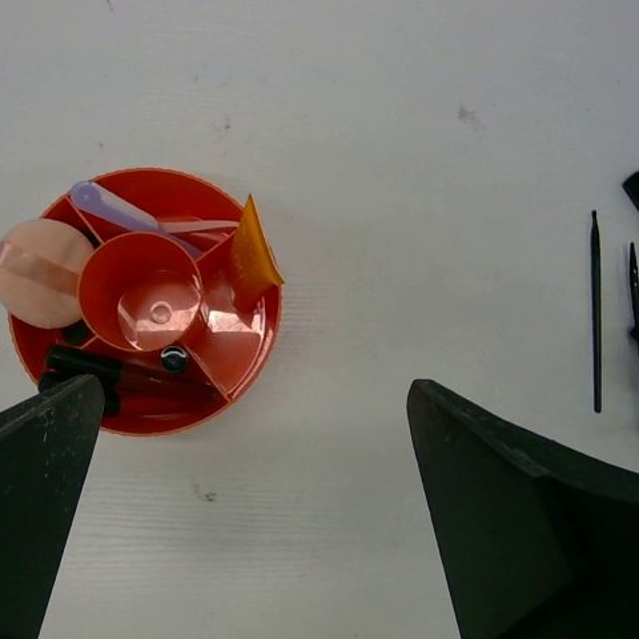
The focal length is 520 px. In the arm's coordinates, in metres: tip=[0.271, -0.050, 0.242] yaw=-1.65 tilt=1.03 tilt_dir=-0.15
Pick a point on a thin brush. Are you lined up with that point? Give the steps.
Thin brush: at (633, 258)
Spot straight below the gripper: (236, 394)
Offset right in the image ~ 0.320 m
Offset up in the image ~ 0.112 m
Image right, in the arm's axes = (cos(yaw), sin(yaw)) = (cos(-1.65), sin(-1.65)) = (-0.079, -0.997)
Image up, in the arm's axes = (-sin(yaw), cos(yaw)) = (0.997, -0.079)
Move = offset right * image right + offset up * image up = 0.320 * (-0.079, -0.997) + 0.112 * (0.997, -0.079) = (0.086, -0.328) m
New position = tip + move = (0.271, -0.050) + (0.086, -0.328) = (0.357, -0.378) m
Distance to move = sqrt(0.086**2 + (-0.328)**2) = 0.339 m
Lined up (within 0.02 m)? 0.339 >= 0.02, so no
